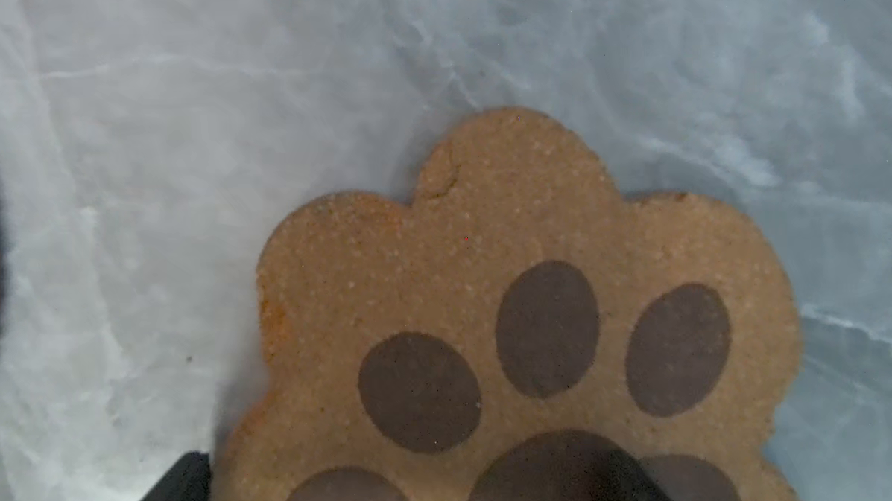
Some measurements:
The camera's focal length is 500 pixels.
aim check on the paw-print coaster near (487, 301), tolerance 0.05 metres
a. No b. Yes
b
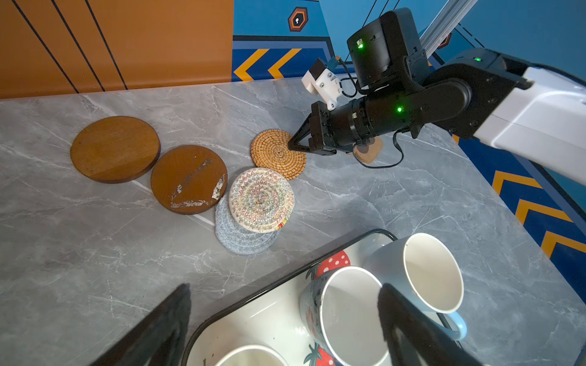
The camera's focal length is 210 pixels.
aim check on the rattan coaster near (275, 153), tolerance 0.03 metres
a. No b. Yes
a
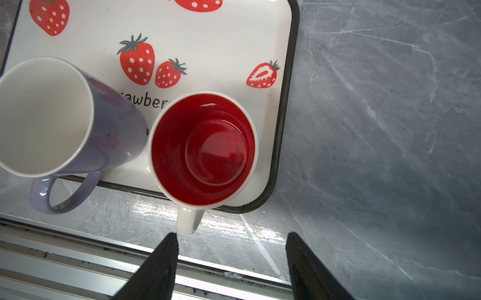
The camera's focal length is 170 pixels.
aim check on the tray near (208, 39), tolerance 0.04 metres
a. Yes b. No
b
